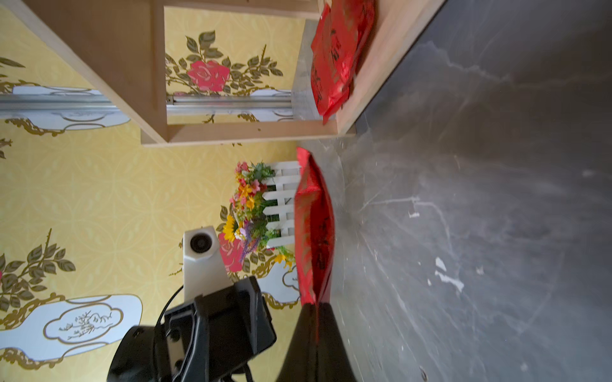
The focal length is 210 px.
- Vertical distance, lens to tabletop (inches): 4.9
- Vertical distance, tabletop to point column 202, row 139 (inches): 7.0
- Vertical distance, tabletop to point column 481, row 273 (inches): 0.0
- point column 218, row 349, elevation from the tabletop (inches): 6.8
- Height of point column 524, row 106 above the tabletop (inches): 0.0
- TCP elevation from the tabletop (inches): 4.1
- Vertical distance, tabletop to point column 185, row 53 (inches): 10.7
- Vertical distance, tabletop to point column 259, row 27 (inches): 3.7
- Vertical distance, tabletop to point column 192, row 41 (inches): 9.6
